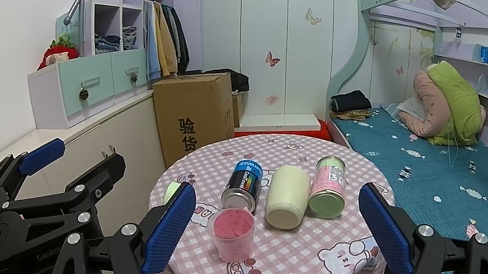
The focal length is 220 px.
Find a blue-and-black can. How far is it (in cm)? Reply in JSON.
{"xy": [240, 193], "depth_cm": 37.4}
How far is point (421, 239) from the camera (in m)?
0.07
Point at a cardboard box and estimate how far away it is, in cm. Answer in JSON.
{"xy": [236, 98], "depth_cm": 161.5}
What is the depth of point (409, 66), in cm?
182.1
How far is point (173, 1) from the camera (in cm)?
153.5
